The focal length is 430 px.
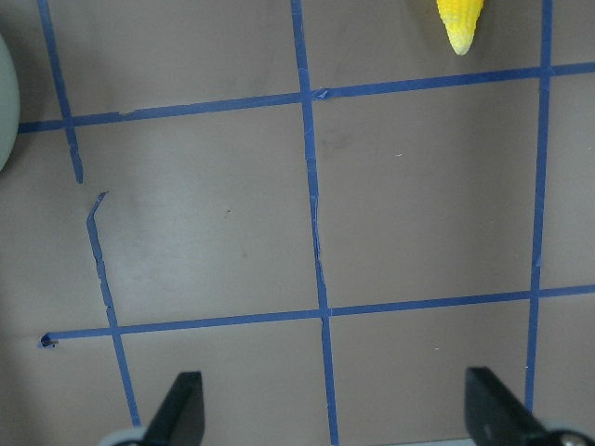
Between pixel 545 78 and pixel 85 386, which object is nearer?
pixel 545 78

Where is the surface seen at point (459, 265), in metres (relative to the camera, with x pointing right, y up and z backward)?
(0.182, -0.046, -0.489)

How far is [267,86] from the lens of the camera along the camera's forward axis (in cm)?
43.5

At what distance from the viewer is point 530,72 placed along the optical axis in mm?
429

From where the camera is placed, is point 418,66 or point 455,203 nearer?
point 418,66

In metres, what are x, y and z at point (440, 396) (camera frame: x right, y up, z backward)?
(0.177, -0.215, -0.538)

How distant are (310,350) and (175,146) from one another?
0.931 feet

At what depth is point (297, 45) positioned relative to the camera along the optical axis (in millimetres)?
423

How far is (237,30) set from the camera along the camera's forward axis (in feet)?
1.377

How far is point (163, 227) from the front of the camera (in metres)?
0.477

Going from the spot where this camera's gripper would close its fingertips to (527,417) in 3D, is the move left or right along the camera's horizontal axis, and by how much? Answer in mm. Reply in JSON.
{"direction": "right", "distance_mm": 48}

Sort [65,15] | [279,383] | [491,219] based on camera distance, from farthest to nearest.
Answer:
[279,383] > [491,219] > [65,15]

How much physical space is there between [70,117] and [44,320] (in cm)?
24.3

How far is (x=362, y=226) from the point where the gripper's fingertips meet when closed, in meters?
0.326

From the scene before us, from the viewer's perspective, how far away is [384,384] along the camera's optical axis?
53.4cm

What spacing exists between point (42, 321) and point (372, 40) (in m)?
0.488

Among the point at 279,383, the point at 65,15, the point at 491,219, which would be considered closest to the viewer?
the point at 65,15

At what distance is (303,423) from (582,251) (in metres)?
0.391

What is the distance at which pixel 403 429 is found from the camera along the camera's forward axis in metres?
0.553

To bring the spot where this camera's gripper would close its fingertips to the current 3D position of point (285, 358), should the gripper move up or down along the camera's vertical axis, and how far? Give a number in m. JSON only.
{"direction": "down", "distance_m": 0.105}

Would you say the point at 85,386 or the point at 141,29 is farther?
the point at 85,386

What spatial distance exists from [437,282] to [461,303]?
1.57 inches

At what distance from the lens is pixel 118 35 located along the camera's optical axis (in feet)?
1.382

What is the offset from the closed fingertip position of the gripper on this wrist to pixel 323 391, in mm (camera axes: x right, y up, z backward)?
(19, -151, -377)

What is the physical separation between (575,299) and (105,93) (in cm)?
56.6

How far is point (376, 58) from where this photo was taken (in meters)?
0.426

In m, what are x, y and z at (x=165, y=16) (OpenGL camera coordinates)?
(-0.128, 0.201, -0.416)
